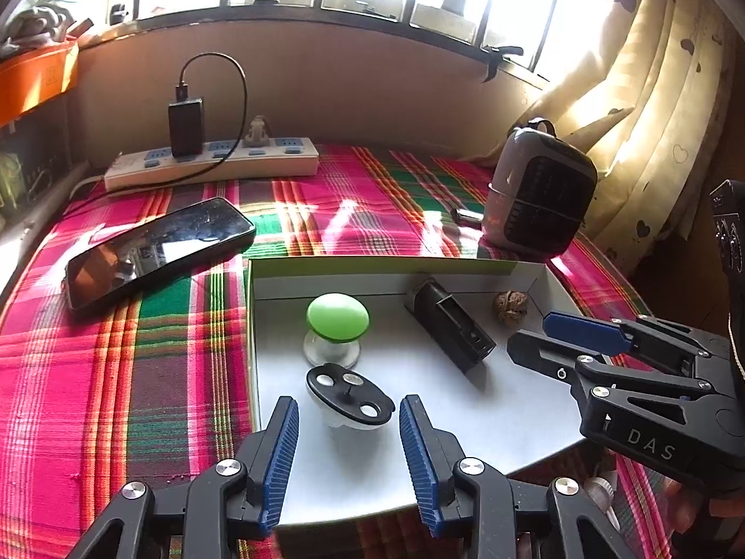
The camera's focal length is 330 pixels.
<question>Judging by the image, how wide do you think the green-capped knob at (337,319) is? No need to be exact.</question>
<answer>3 cm</answer>
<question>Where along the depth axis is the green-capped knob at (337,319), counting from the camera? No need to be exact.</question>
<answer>17 cm</answer>
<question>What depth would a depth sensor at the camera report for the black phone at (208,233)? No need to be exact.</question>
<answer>24 cm</answer>
